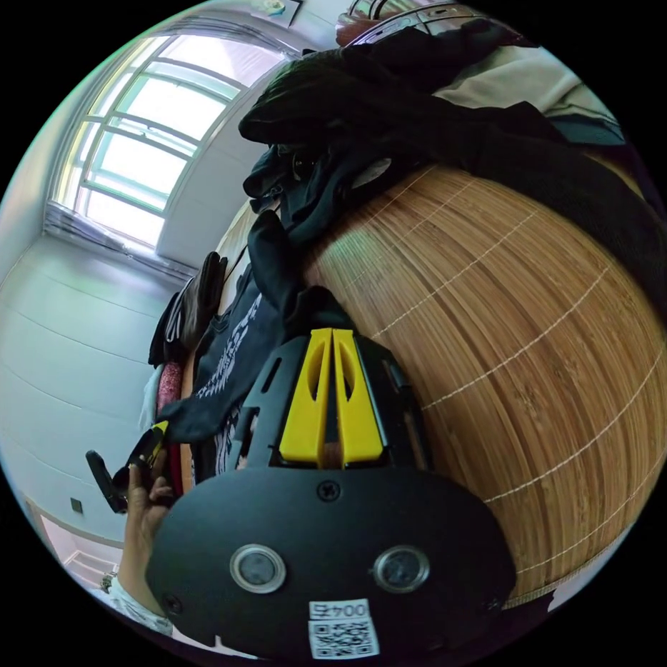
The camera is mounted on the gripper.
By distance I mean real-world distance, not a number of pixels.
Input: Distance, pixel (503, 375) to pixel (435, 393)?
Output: Roughly 4.6 centimetres.
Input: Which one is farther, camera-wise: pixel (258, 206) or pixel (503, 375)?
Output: Pixel (258, 206).
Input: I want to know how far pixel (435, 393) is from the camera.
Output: Roughly 12.1 centimetres.
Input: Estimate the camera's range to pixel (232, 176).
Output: Roughly 147.6 centimetres.
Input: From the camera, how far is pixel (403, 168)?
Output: Roughly 19.7 centimetres.
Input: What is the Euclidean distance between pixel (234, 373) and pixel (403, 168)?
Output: Roughly 39.7 centimetres.
